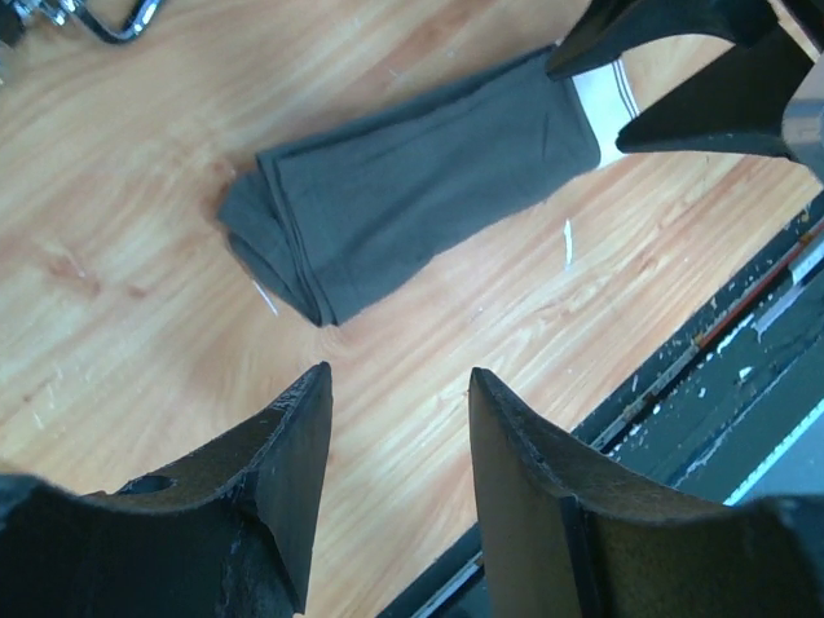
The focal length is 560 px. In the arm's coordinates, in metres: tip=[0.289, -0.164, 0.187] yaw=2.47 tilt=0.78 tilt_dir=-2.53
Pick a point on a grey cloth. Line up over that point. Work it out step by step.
Grey cloth: pixel (358, 198)
Spot straight below the gripper: (316, 301)
Offset right in the picture ≈ 0.023 m
Offset up in the picture ≈ 0.056 m
Picture right, in the arm's axes = (cos(yaw), sin(yaw)) = (cos(2.47), sin(2.47)) = (-0.783, 0.622)
Picture up, in the arm's axes = (-sin(yaw), cos(yaw)) = (-0.622, -0.783)
Move = offset right · picture right + offset up · picture up = 0.023 · (-0.783, 0.622) + 0.056 · (-0.622, -0.783) = (-0.053, -0.030) m
Target = tip + move = (0.289, -0.164) + (-0.053, -0.030) = (0.236, -0.194) m
Distance to move = √((-0.053)² + (-0.030)²) = 0.061 m
Lined up to begin with (within 0.02 m)? 0.061 ≥ 0.02, so no
